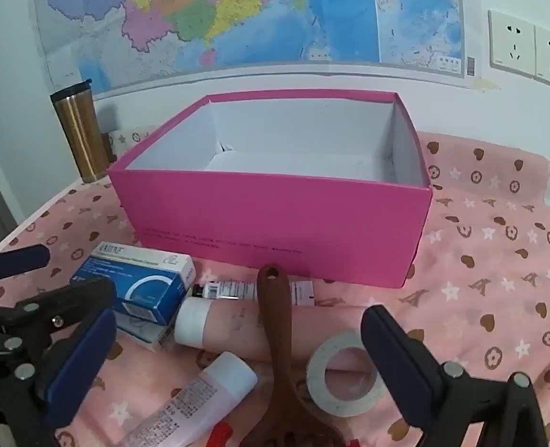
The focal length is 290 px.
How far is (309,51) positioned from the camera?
0.378 m

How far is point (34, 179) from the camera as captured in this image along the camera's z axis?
0.874 metres

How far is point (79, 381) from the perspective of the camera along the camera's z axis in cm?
6.3

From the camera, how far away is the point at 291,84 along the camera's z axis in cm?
42.1

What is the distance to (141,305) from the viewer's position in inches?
8.12

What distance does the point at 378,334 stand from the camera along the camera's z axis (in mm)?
96

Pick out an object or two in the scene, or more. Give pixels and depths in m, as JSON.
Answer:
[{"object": "pink box", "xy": [276, 217], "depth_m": 0.233}, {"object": "brown comb", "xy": [279, 364], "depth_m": 0.180}]

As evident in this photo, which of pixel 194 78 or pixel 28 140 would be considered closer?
pixel 194 78

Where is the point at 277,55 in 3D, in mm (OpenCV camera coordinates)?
(11, -255, 396)

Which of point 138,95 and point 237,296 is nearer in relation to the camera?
point 237,296

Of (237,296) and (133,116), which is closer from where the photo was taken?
(237,296)

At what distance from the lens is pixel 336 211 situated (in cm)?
21.2

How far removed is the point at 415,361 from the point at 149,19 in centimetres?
58.0

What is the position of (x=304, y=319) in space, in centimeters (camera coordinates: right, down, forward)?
(2.3, 7.1, 21.0)

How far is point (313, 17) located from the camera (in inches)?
13.43

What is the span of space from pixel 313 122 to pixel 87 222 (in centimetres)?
37.5

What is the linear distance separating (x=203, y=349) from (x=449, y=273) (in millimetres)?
242

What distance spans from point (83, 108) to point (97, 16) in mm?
219
